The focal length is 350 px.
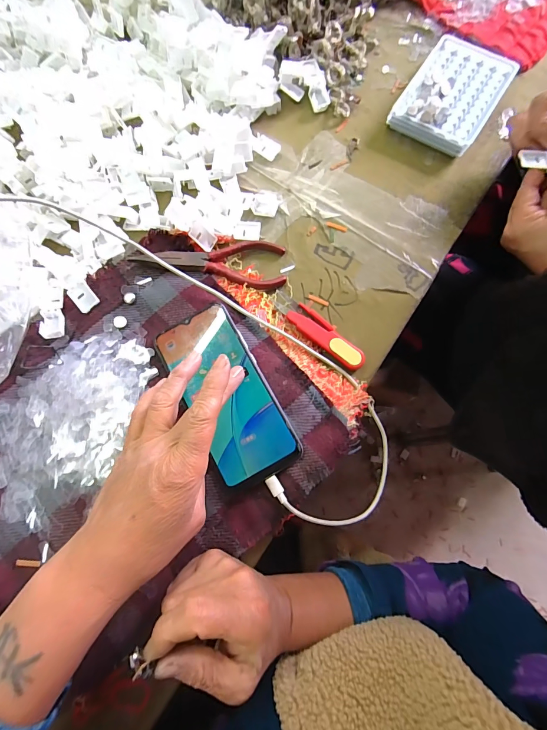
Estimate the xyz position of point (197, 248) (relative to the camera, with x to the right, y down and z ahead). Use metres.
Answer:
(-0.079, -0.120, 0.356)

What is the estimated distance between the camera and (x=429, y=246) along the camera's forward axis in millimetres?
358

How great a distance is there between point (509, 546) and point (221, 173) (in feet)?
3.79

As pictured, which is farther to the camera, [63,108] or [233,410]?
[63,108]

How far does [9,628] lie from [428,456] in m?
1.04

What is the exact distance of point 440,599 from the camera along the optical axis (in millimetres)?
309

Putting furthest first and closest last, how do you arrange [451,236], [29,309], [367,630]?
[451,236], [29,309], [367,630]

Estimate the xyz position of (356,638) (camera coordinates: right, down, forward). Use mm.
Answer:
(60, 197, 248)

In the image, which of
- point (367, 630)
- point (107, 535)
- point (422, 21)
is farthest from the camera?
point (422, 21)

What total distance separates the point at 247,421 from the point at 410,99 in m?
0.39

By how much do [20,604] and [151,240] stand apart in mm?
312

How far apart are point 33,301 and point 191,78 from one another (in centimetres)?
31.1

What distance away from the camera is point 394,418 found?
1.05 meters

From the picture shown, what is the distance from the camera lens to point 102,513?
0.22m

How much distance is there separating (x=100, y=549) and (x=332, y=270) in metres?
0.30

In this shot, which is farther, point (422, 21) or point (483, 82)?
point (422, 21)

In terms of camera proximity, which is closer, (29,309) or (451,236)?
(29,309)

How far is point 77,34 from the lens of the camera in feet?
1.35

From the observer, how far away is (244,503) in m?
0.29

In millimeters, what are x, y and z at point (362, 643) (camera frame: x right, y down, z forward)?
(62, 196, 243)

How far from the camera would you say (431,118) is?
37.5 cm

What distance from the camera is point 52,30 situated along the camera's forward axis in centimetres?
41.4

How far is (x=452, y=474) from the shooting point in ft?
3.28
